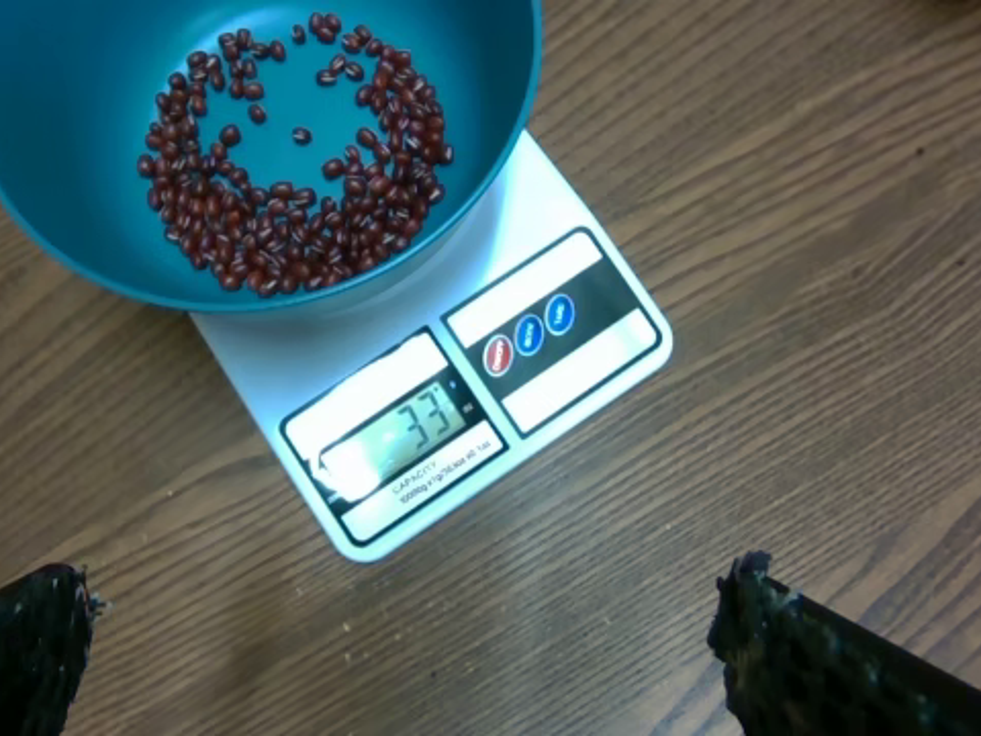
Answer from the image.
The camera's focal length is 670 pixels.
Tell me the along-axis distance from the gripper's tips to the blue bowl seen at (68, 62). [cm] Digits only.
17.4

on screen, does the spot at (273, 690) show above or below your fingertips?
below

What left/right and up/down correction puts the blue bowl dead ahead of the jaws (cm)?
left 11.6, up 6.8

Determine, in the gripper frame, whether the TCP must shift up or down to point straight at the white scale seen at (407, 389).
down

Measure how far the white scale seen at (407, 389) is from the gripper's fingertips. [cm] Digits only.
15.7

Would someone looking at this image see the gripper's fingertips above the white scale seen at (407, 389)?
no

